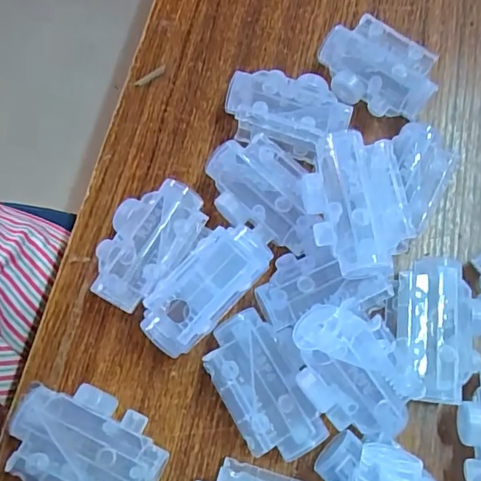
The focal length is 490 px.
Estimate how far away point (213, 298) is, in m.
0.224
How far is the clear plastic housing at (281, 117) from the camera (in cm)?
28.0
